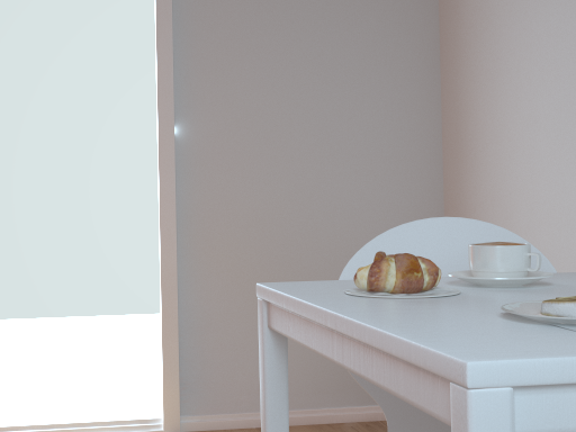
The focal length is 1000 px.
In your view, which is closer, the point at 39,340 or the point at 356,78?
the point at 356,78

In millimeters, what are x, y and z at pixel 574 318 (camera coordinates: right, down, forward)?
(302, 108, 1101)

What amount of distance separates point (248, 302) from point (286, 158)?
60cm

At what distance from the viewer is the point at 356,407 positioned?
161 inches

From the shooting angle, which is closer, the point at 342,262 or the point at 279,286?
the point at 279,286

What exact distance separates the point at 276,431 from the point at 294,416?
2.39 meters

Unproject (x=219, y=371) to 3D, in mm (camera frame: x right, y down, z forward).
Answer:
(-271, 615, 3966)

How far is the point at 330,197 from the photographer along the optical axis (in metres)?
4.07

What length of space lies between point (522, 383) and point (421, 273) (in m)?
0.56

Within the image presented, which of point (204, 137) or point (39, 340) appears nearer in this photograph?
point (204, 137)

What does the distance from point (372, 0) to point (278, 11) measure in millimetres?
400

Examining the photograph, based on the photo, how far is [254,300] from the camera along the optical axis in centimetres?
400

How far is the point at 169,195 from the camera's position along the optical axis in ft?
12.7

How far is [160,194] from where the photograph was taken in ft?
12.7

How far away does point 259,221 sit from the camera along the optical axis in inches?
157

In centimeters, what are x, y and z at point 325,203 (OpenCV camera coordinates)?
(15, -5, 406)

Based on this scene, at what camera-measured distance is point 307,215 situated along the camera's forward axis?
159 inches

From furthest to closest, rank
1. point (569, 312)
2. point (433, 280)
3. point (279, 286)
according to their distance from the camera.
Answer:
point (279, 286) > point (433, 280) > point (569, 312)

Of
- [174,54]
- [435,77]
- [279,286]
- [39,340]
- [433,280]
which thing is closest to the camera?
[433,280]

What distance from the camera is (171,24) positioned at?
386 centimetres

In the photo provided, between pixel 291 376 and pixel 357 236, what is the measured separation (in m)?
0.62

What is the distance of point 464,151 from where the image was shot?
13.1 ft

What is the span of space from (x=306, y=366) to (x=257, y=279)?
40cm
